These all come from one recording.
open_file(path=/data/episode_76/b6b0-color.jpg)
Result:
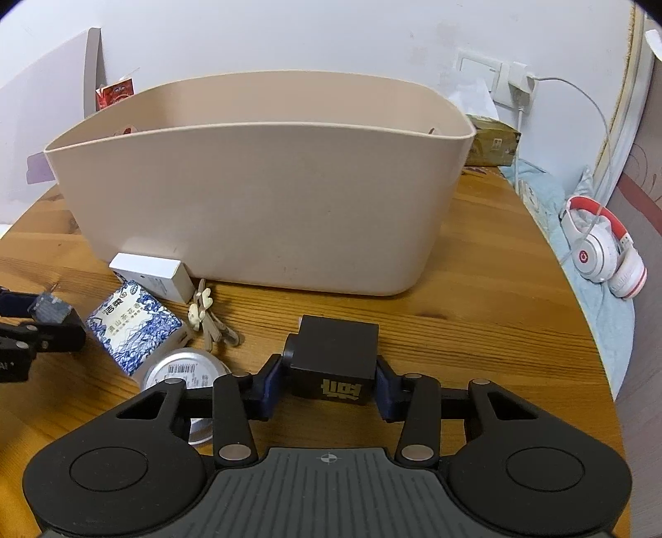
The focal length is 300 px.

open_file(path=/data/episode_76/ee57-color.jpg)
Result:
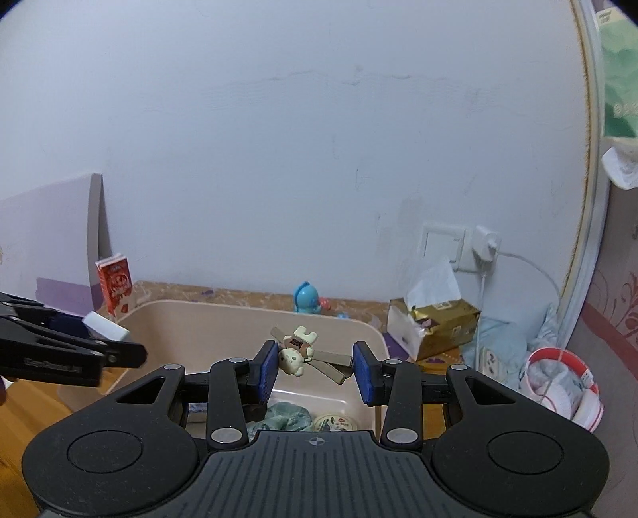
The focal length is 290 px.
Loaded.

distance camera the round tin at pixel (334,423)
Roughly 297 mm

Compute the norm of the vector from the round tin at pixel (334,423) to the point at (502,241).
Roughly 489 mm

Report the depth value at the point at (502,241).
Roughly 524 mm

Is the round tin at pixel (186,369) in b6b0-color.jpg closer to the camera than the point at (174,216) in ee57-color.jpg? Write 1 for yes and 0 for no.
1

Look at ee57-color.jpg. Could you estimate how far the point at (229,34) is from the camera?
Roughly 439 mm

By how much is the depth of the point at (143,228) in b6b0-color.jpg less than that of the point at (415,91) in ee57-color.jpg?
279 mm

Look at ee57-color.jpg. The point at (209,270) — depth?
Roughly 653 mm

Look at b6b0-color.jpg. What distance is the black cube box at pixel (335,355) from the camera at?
Roughly 129 mm

